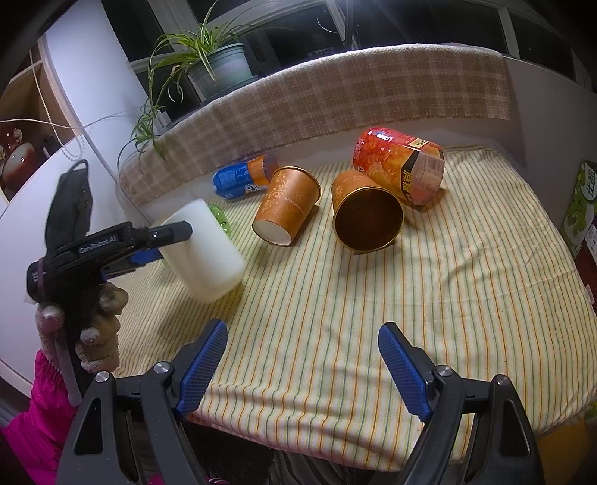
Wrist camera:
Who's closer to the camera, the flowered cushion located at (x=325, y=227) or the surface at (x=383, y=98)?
not in frame
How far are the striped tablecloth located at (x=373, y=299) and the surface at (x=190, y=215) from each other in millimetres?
169 mm
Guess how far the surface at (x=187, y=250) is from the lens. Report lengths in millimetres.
173 mm
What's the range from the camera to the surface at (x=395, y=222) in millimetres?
213 mm
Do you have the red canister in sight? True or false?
true
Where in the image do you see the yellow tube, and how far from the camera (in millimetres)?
no yellow tube in this image
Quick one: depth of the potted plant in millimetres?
340 mm
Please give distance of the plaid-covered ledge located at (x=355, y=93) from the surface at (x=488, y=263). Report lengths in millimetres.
288 mm
